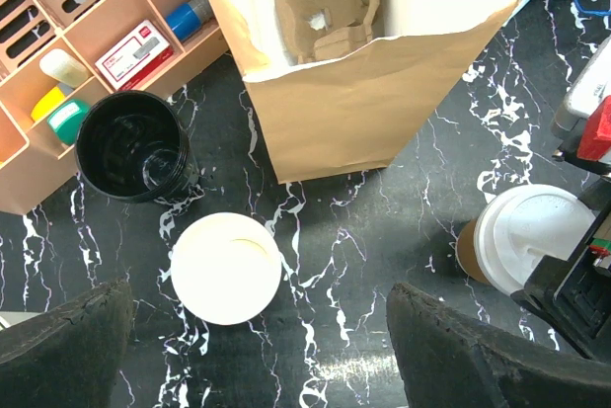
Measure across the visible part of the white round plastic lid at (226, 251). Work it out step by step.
Physical size ≈ 9.0 cm
Opposite edges: (226, 212), (226, 324)
Size in pixels = 324 - 212 = 112 px
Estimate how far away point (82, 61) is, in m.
0.38
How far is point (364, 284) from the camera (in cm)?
41.8
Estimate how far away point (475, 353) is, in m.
0.09
